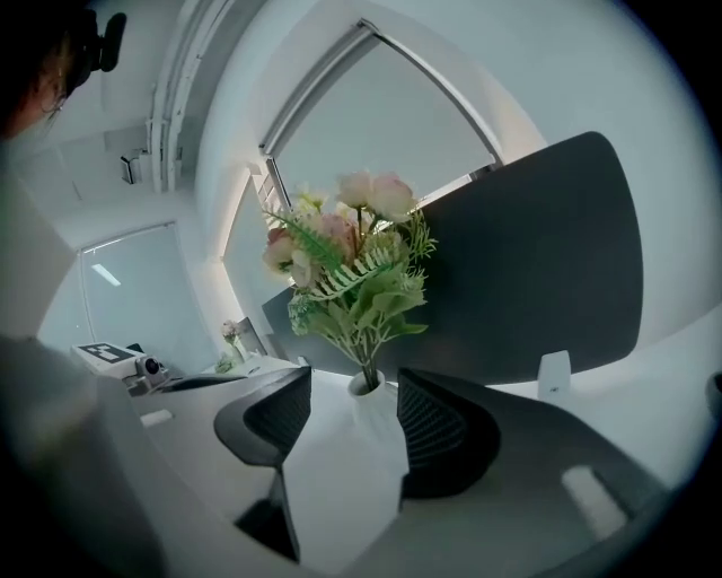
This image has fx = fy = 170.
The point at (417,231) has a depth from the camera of 16.2 centimetres.
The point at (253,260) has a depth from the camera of 96.9 centimetres.
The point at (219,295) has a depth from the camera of 147.7 centimetres.
